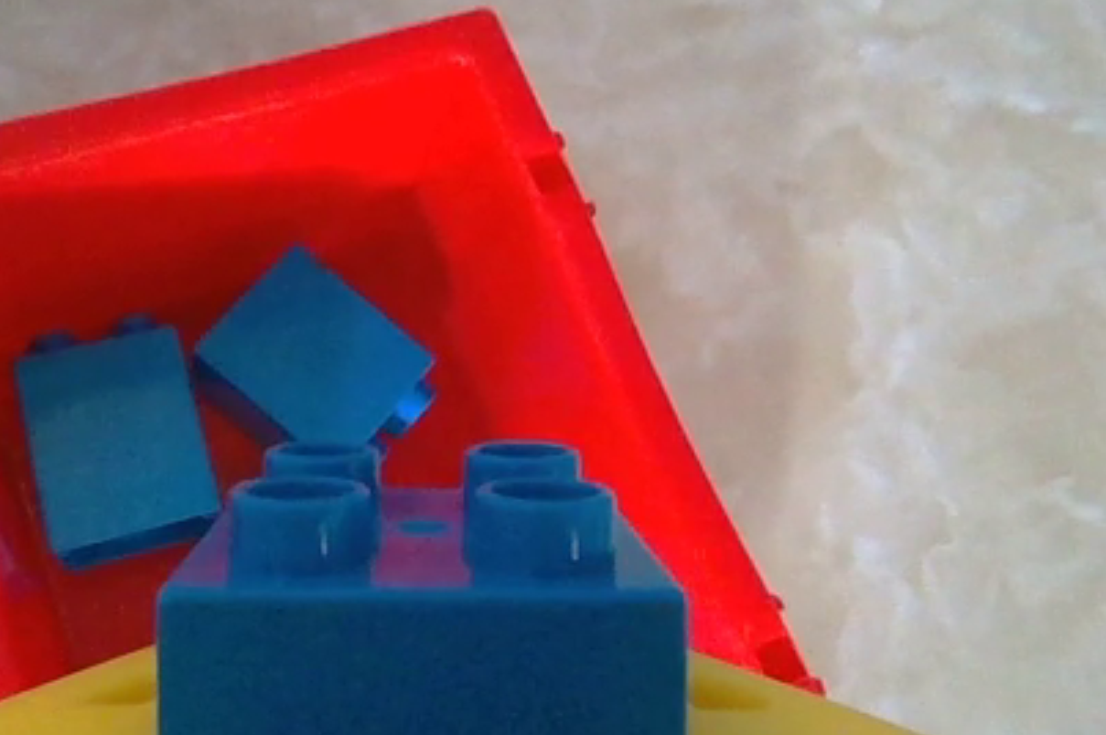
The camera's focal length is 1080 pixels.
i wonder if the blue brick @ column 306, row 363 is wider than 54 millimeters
No.
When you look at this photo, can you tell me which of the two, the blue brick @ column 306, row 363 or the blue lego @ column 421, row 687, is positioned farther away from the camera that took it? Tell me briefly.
The blue brick.
